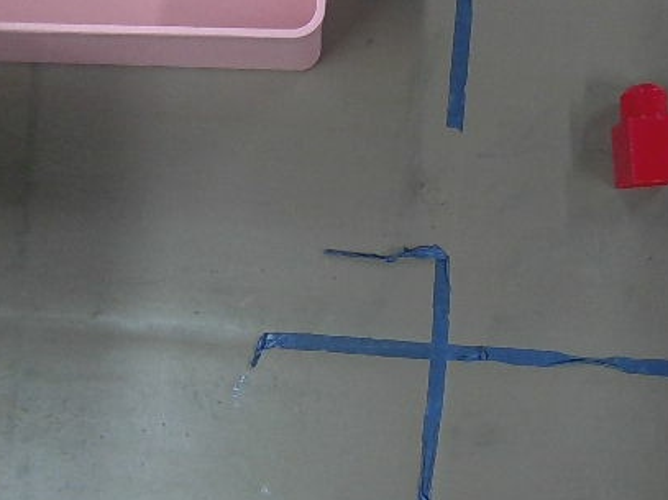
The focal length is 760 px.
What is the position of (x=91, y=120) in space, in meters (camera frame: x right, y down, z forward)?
(-0.145, -0.078, 0.469)

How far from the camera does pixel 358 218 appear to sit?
0.460 metres

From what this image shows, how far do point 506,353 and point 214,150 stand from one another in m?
0.214

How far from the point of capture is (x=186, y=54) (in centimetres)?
42.5

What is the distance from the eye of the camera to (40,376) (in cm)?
46.9

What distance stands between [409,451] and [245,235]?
0.539 feet

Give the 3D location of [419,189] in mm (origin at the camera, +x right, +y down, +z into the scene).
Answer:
(51, -37, 459)

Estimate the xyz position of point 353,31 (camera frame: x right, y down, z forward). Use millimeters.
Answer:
(12, -131, 461)

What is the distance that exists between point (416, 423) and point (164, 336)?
0.160 metres

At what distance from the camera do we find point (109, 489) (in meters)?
0.466

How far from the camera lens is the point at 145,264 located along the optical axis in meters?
0.467

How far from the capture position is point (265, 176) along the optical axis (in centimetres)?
46.3

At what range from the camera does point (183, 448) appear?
464mm

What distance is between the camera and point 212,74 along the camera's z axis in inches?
18.32

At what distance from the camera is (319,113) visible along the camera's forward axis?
1.516 ft

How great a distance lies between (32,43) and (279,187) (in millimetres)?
152

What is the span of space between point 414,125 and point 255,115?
0.314 feet

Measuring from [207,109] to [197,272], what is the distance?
99 millimetres
